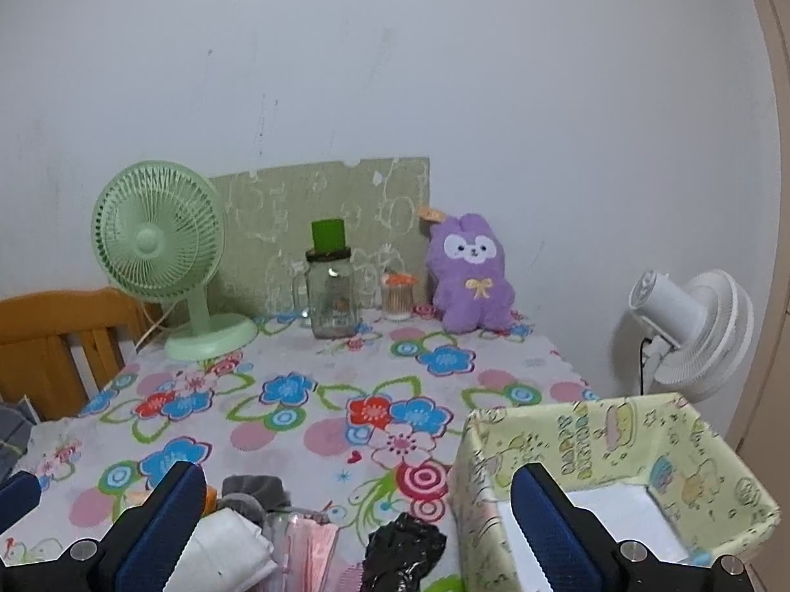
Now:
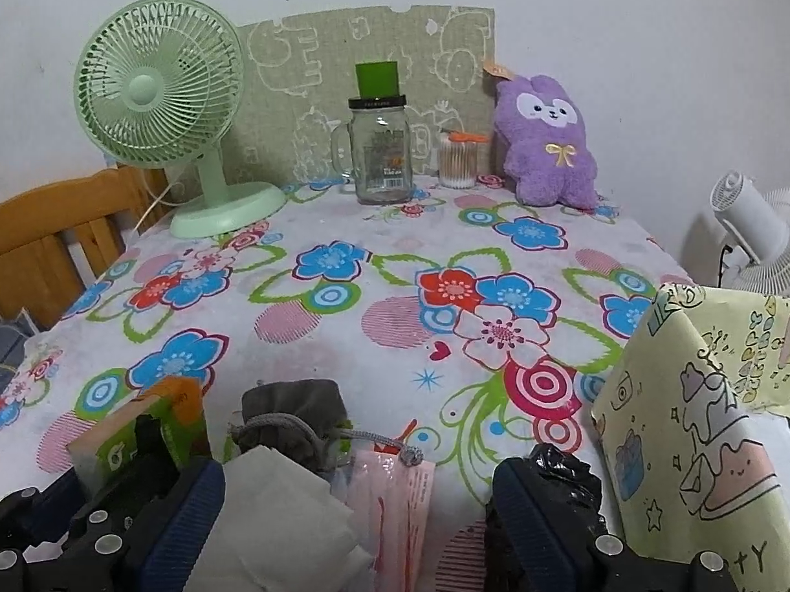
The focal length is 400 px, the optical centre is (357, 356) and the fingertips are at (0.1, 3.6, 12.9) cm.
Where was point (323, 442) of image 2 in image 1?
[269, 513]
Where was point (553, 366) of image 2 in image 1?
[434, 465]
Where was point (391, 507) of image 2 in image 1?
[295, 540]
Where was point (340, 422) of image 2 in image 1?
[282, 502]
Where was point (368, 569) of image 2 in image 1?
[281, 574]
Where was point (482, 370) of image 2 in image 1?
[381, 469]
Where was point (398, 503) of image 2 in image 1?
[301, 538]
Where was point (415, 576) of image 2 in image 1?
[318, 585]
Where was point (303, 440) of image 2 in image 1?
[254, 510]
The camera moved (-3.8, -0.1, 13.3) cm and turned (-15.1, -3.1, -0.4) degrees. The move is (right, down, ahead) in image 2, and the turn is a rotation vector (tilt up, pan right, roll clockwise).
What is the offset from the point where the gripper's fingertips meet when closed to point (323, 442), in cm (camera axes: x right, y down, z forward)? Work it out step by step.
Same point in image 1: (269, 513)
Lens distortion: too large to triangulate
Depth by eye ≈ 19.6 cm
Right of the camera = (x − centre x) × depth ÷ focal length = (323 − 357) × 19.6 ÷ 400 = -1.7 cm
Down from the camera = (y − centre y) × depth ÷ focal length = (442 − 356) × 19.6 ÷ 400 = 4.2 cm
Offset = (right, down, depth) − fingertips = (-1.7, 4.2, 19.6) − (0.1, 3.6, 12.9) = (-1.8, 0.6, 6.7) cm
Between the fingers? no
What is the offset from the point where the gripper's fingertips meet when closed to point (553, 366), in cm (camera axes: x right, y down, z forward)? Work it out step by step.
Same point in image 1: (434, 465)
Lens distortion: too large to triangulate
Depth by eye ≈ 24.4 cm
Right of the camera ≈ 13.0 cm
Down from the camera ≈ 0.7 cm
Offset = (right, down, depth) − fingertips = (13.0, 0.7, 24.4) − (0.1, 3.6, 12.9) = (12.9, -2.9, 11.5) cm
Between the fingers? no
